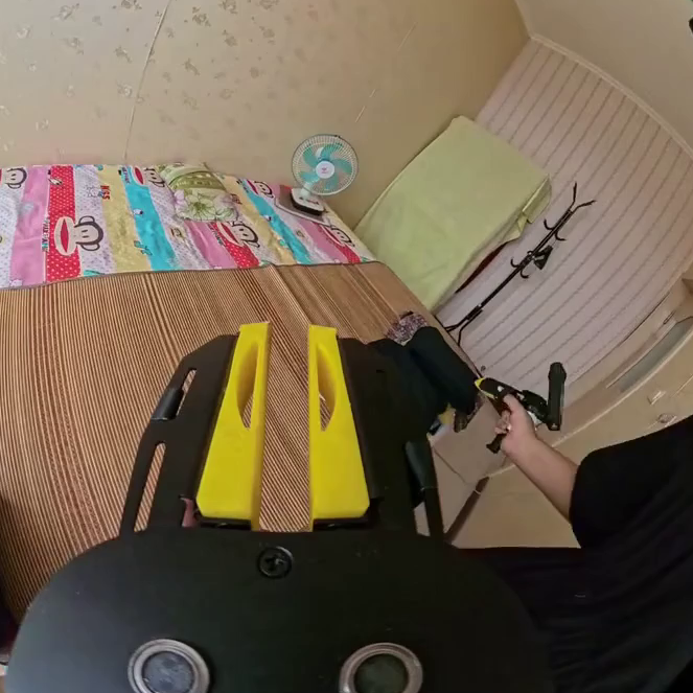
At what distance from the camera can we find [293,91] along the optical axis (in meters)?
1.11

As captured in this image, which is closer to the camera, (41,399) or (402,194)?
(41,399)

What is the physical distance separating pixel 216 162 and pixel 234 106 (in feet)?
1.04

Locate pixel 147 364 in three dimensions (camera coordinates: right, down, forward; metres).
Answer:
(-0.472, 0.048, 0.598)

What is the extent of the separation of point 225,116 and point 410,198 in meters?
1.50

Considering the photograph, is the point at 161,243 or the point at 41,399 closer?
the point at 41,399

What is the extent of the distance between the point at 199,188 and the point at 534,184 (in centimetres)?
211.1

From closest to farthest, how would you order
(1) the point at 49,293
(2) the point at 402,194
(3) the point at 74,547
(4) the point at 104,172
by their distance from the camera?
1. (3) the point at 74,547
2. (1) the point at 49,293
3. (4) the point at 104,172
4. (2) the point at 402,194

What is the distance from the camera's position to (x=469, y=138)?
1.80 metres

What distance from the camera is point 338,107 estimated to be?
1.33m

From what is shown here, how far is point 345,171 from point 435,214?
90.2 cm

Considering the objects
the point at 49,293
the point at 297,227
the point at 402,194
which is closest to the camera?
the point at 49,293

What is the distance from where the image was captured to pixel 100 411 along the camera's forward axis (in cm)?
47.2

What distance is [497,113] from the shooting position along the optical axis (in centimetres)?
179.3

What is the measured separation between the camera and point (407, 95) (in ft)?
4.78

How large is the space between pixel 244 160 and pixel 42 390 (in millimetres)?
1446

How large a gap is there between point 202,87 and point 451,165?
174.7 cm

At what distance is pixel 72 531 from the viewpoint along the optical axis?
0.32 metres

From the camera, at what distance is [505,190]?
5.764 feet

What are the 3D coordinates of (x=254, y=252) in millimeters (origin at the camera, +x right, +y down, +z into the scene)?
(-361, -379, 1098)

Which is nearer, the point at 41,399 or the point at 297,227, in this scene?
the point at 41,399

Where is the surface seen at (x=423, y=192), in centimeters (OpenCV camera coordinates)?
(62.8, -114.2, 204.2)

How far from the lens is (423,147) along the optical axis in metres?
1.98
